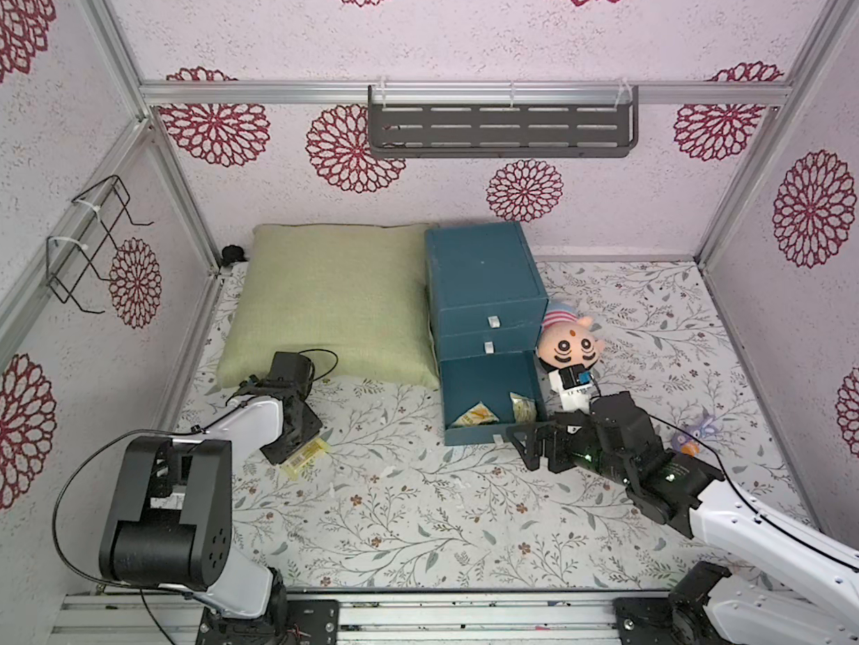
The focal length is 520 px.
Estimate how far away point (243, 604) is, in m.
0.600
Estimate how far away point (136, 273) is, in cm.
98.2
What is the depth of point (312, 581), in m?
0.798
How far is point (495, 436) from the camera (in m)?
0.914
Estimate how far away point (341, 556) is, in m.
0.824
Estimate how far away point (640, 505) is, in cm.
61.3
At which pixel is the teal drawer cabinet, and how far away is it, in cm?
(487, 287), 89.4 cm
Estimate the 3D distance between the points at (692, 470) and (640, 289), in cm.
65.5
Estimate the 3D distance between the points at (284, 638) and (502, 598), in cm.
31.6
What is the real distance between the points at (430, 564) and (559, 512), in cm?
22.9
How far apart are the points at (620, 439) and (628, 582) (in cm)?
32.2
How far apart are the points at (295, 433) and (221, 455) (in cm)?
30.6
